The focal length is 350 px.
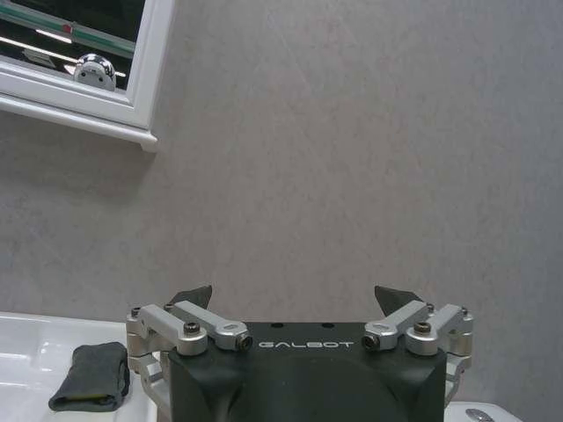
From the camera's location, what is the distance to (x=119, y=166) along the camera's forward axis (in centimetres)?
66.6

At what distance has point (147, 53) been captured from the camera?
1.876ft

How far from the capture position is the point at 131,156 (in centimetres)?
67.0
